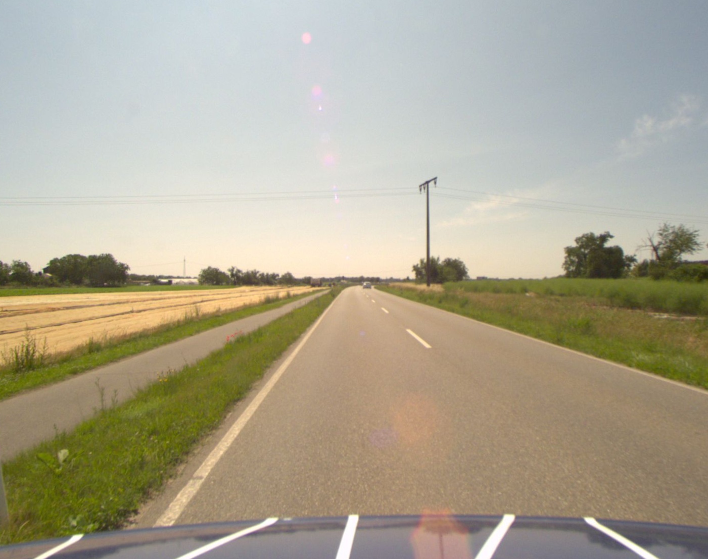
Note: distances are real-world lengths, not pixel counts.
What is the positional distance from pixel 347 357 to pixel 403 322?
319 inches

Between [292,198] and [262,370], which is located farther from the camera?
[292,198]

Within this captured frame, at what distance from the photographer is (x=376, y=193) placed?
46.7 meters

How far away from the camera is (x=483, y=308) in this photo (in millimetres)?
24259

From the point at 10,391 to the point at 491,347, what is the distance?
1061 centimetres

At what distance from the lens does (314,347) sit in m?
11.8

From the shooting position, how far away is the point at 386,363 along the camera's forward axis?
9.17 meters

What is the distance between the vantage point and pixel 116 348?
15.0 m

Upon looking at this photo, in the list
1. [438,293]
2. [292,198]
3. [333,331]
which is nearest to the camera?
[333,331]

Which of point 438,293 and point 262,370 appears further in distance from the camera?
point 438,293

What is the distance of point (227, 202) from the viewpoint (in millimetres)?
43884

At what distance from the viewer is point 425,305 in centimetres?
2869

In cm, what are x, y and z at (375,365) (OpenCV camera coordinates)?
(42, 168, 901)

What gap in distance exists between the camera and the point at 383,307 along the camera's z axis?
26.3 metres

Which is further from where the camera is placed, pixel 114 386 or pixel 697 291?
pixel 697 291

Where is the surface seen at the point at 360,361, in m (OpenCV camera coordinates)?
(0.14, 1.69, 9.48)

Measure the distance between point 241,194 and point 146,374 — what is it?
32.3 meters

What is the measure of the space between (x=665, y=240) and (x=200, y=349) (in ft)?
235

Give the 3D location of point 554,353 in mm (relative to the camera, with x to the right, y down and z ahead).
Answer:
(4576, 1698, 10488)

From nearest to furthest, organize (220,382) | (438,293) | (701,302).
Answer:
(220,382), (701,302), (438,293)

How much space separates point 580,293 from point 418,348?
3648cm

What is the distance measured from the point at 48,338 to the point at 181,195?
21.2 m

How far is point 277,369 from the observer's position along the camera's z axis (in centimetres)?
891
